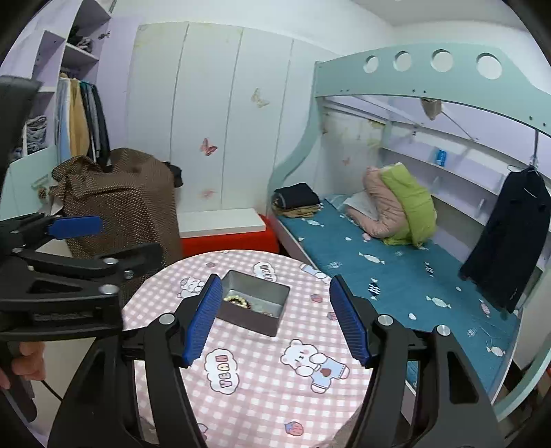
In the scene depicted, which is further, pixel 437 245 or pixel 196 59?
pixel 437 245

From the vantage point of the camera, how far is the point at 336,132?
1665 mm

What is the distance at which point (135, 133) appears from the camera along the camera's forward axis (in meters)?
1.141

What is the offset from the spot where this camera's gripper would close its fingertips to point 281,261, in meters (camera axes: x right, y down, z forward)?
(0.020, 0.073, 0.493)

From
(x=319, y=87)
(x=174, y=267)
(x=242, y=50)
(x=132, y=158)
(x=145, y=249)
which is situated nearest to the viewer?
(x=145, y=249)

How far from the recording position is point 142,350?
6.1 cm

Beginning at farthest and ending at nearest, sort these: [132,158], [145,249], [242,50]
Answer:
[242,50]
[132,158]
[145,249]

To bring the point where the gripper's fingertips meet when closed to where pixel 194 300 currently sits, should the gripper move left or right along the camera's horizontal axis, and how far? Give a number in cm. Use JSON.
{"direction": "left", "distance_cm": 4.0}

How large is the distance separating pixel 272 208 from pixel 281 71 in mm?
1077

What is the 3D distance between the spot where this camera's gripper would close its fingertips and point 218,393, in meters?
0.296

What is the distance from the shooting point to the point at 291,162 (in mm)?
1645

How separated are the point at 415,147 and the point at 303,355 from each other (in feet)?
6.439

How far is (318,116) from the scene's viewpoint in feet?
4.985

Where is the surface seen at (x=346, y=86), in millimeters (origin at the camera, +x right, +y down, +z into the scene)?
(455, -864, 1077)

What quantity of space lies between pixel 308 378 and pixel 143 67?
1.749 m

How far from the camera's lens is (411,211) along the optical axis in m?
1.231

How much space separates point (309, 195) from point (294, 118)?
2.022ft

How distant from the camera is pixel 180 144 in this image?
4.302 ft

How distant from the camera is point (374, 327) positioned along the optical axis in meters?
0.076

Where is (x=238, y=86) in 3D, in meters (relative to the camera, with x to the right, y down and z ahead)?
(-0.255, -0.970, 1.255)

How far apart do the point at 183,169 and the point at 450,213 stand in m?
2.108

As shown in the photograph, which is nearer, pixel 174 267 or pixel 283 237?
pixel 174 267

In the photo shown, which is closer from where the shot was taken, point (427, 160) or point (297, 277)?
point (297, 277)

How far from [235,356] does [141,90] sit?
5.147 ft

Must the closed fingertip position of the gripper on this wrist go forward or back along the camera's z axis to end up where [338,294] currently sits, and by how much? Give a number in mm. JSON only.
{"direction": "back", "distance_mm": 24}

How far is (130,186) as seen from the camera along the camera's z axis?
2.235 feet

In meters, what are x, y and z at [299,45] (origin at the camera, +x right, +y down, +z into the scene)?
(0.192, -1.388, 1.208)
